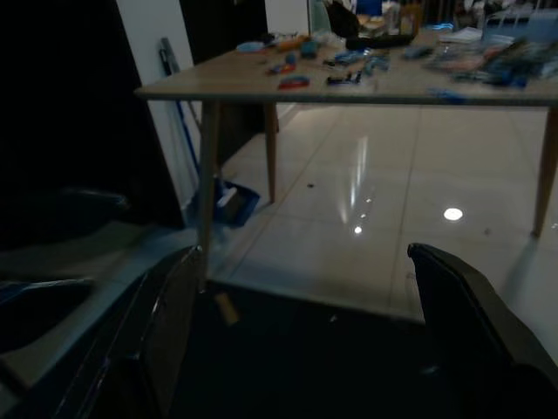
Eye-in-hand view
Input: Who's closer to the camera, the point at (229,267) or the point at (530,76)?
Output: the point at (530,76)
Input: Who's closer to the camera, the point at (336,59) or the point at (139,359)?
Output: the point at (139,359)
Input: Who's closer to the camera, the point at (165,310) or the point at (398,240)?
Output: the point at (165,310)
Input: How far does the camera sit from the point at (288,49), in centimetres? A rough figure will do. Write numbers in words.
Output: one hundred nine centimetres
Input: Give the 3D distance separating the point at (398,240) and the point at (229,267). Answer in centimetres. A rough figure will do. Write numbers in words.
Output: sixty-three centimetres
